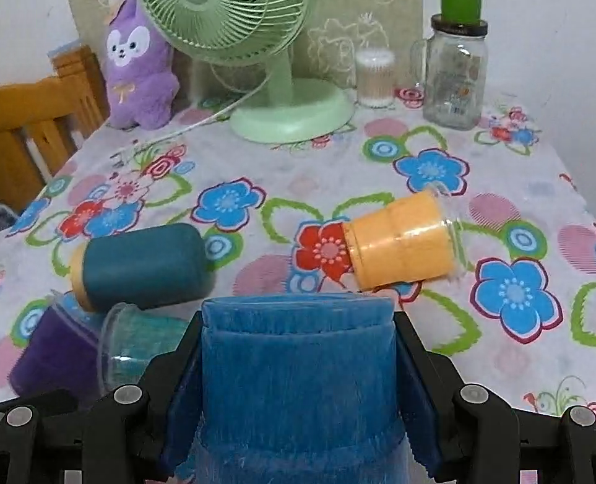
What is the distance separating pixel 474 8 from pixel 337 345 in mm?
440

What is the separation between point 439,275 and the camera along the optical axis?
27.1 cm

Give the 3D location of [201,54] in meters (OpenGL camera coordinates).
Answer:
(-0.114, 0.218, -0.397)

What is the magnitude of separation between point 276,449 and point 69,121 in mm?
823

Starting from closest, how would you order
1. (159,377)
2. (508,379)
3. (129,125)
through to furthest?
(159,377), (508,379), (129,125)

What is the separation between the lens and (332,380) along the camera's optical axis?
81 mm

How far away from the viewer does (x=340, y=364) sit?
82 millimetres

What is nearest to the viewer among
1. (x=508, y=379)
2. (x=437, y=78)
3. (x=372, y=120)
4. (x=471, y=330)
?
(x=508, y=379)

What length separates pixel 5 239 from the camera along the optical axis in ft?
1.33

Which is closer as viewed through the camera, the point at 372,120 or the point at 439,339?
the point at 439,339

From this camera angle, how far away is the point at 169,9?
1.098ft

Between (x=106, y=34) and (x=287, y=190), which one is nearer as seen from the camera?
(x=287, y=190)

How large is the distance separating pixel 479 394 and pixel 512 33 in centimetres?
60.2

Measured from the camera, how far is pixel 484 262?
0.977 ft

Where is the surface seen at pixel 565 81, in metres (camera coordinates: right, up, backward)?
(0.457, 0.268, -0.489)

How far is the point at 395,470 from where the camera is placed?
0.08 metres

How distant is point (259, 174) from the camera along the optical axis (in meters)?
0.42

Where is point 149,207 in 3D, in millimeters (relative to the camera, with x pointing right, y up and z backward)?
(-169, 39, -409)

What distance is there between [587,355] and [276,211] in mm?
311

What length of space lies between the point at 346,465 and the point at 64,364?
21.9cm

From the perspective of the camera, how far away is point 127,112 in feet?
1.76

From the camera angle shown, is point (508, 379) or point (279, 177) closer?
point (508, 379)

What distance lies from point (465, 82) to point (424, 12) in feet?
0.53
